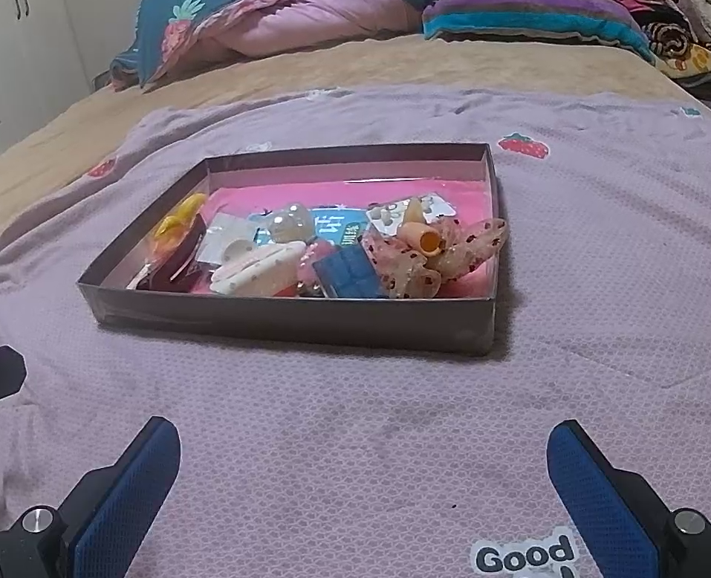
What's the distance from my viewpoint to point [159, 147]? (in mm) Roughly is fine. Leave out the unit. -> 617
Let me know the depth of the box at [293, 322]. (in mm) Roughly is fine. Leave out the unit. -> 267
How far does the camera sit from the spotted bow at [441, 255]? (in mm) Roughly is fine. Leave out the unit. -> 270
Which is at less depth: point [692, 110] or point [160, 47]? -> point [692, 110]
